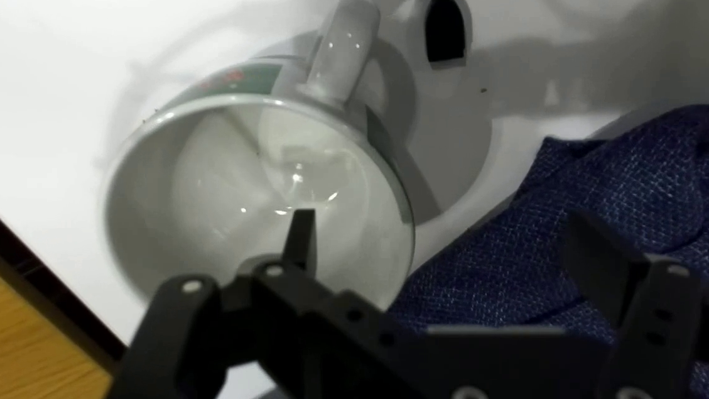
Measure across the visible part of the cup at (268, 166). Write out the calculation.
Actual span ≈ 9.2 cm
Edge pixels: (103, 194), (377, 149)
Apparent span = √((377 - 103)² + (194 - 149)²) = 278 px
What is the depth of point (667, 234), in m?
0.233
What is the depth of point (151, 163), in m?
0.169
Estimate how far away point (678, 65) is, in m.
0.229
